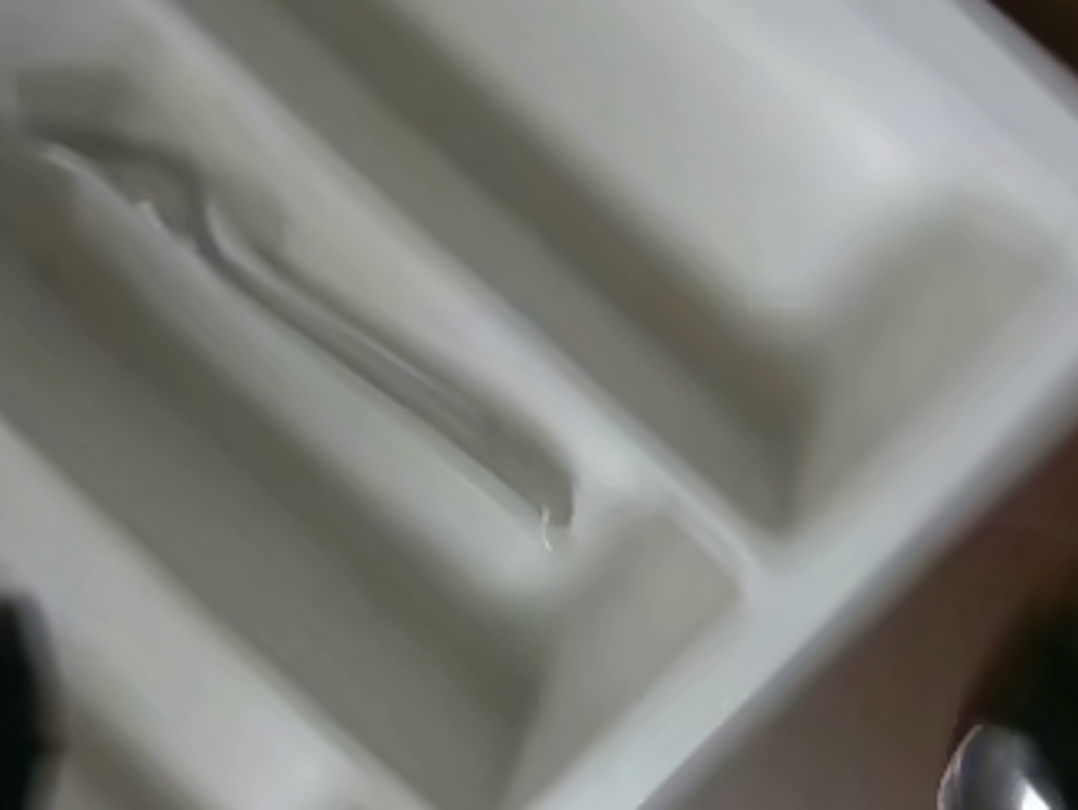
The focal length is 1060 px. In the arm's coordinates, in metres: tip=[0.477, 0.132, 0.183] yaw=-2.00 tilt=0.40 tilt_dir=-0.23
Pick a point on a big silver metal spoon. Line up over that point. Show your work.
Big silver metal spoon: at (1001, 805)
Going straight down, the gripper lands at: (586, 395)
Offset right in the picture ≈ 0.109 m
Offset up in the picture ≈ -0.116 m
Picture right, in the arm's axes = (cos(yaw), sin(yaw)) = (cos(-2.00), sin(-2.00)) = (-0.416, -0.909)
Picture up, in the arm's axes = (-sin(yaw), cos(yaw)) = (0.909, -0.416)
Move = offset right × picture right + offset up × picture up = 0.109 × (-0.416, -0.909) + (-0.116) × (0.909, -0.416) = (-0.151, -0.051) m
New position = tip + move = (0.477, 0.132) + (-0.151, -0.051) = (0.326, 0.081) m
Length of the move = √((-0.151)² + (-0.051)²) = 0.159 m
Lined up to begin with (within 0.02 m)? 0.159 ≥ 0.02, so no
